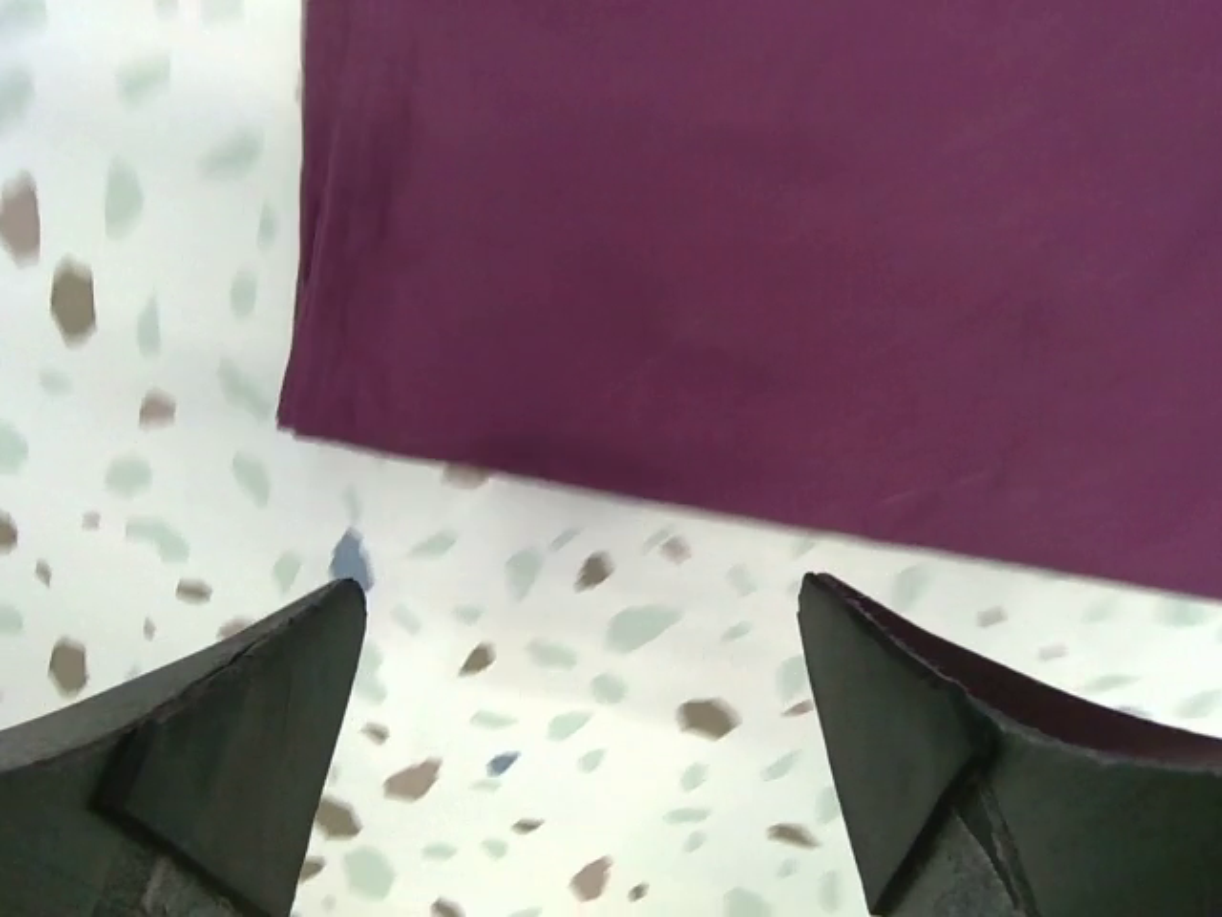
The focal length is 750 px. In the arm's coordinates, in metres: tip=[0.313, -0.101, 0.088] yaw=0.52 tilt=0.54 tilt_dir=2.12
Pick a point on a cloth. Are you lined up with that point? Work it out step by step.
Cloth: pixel (846, 266)
Spot straight below the gripper: (594, 479)
Error right in the picture: about 0.066 m
Error up in the picture: about 0.060 m
Picture right, in the arm's axes = (cos(yaw), sin(yaw)) = (cos(0.52), sin(0.52)) = (0.868, 0.497)
Picture up, in the arm's axes = (-sin(yaw), cos(yaw)) = (-0.497, 0.868)
Move = error right * picture right + error up * picture up = 0.066 * (0.868, 0.497) + 0.060 * (-0.497, 0.868) = (0.027, 0.085) m
Goal = tip + move = (0.313, -0.101) + (0.027, 0.085) = (0.340, -0.016) m
Length of the move = sqrt(0.027^2 + 0.085^2) = 0.089 m
Lined up (within 0.02 m)? 0.089 >= 0.02, so no
